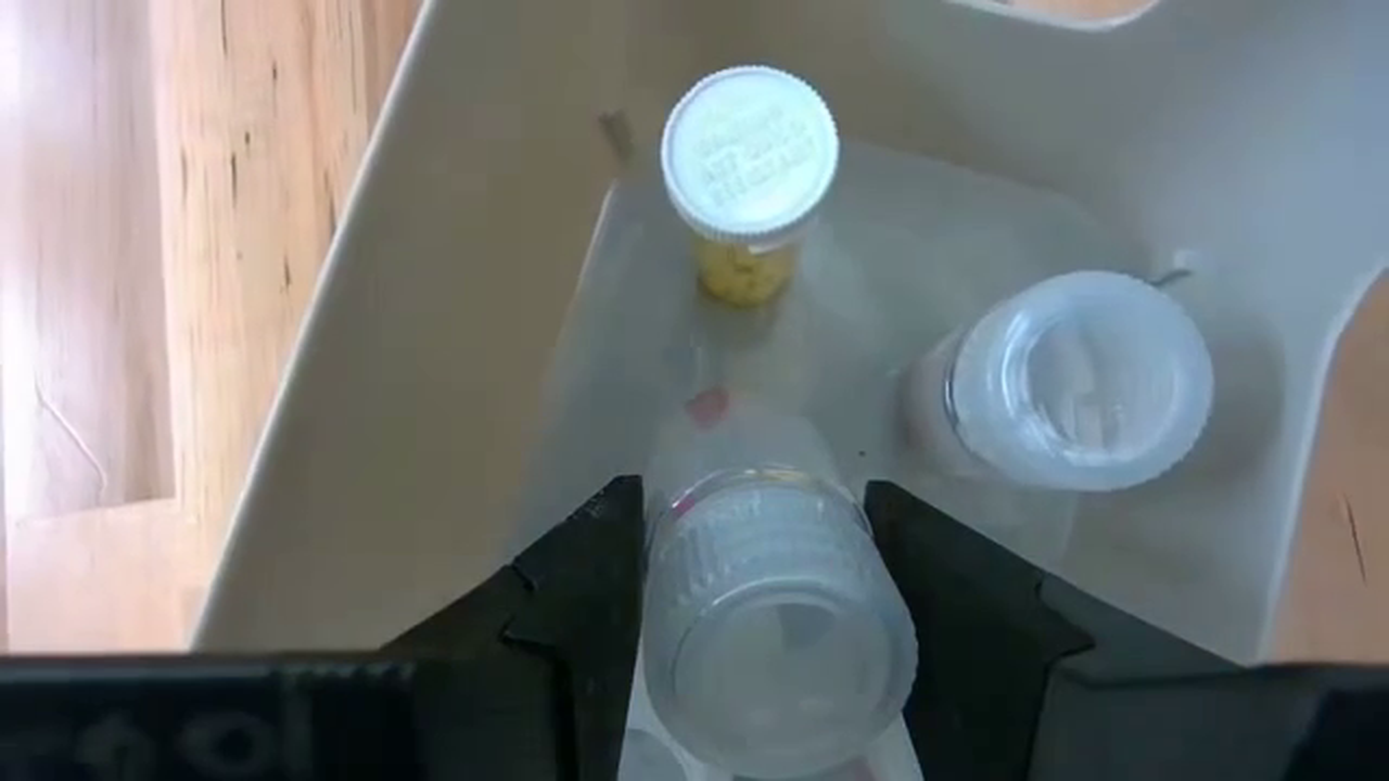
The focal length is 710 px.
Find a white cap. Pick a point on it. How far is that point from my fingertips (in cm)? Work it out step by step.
Where the fingertips would meet: pixel (765, 520), depth: about 11.0 cm
White cap: pixel (749, 139), depth: about 10.3 cm
Forward = object depth - fingertip depth = 10.3 - 11.0 = -0.7 cm
Right of the fingertips: about -0.3 cm
Down from the fingertips: about -5.7 cm
Total distance = sqrt(forward^2 + right^2 + down^2) = sqrt((-0.7)^2 + (-0.3)^2 + (-5.7)^2) = 5.8 cm
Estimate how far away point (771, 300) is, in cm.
16.2
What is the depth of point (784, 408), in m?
0.159
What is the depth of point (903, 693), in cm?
7.7
